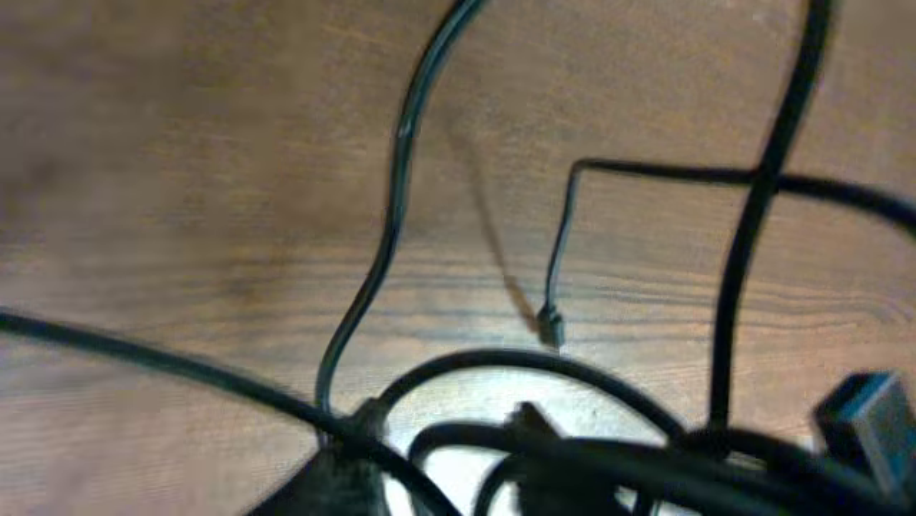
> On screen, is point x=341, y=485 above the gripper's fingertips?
No.
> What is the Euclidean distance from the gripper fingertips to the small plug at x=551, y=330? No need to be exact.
113mm.
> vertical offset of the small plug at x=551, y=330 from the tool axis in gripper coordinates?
44mm down.
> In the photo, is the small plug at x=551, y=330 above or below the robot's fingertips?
Above.
